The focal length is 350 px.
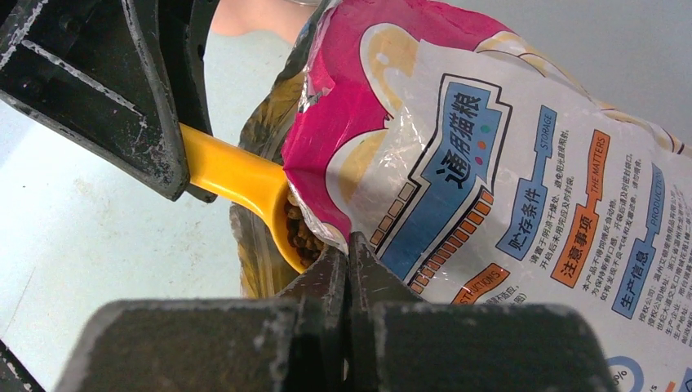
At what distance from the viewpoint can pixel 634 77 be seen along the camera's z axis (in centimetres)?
32.6

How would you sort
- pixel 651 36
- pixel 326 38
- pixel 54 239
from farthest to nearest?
pixel 54 239 → pixel 651 36 → pixel 326 38

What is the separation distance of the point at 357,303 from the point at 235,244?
0.29 meters

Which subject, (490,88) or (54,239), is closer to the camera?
(490,88)

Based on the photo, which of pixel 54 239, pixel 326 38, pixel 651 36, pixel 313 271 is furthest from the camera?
pixel 54 239

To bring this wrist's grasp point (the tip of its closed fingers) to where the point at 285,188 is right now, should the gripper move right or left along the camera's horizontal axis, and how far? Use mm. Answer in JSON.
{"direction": "left", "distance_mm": 26}

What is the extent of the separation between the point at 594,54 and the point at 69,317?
22.71 inches

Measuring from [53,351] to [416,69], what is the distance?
1.421 feet

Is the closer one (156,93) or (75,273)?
(156,93)

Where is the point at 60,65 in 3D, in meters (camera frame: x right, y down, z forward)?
(-0.114, -0.052, 0.137)

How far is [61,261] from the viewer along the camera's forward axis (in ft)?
1.18

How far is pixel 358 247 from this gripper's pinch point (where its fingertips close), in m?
0.03

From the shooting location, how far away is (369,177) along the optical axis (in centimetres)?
12.9

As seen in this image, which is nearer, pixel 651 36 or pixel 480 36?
pixel 480 36

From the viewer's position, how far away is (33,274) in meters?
0.36

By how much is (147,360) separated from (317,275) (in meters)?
0.07

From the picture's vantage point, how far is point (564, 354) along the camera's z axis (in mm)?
31

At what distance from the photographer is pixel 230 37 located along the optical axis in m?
0.38

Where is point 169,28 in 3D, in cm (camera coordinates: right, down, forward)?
(-9.1, -8.5, 17.7)

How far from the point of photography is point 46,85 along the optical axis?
0.474ft

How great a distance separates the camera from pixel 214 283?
33.9 centimetres

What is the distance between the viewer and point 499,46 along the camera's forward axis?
150mm

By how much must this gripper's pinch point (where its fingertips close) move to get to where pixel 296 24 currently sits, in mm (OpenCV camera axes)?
(-50, -185, 189)

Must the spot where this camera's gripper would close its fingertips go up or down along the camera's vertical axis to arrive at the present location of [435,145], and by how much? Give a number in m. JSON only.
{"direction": "up", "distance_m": 0.036}

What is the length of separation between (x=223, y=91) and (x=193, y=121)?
21.7 centimetres

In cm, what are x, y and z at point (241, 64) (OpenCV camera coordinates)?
(-11.3, -14.0, 37.0)

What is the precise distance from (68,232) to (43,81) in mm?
287
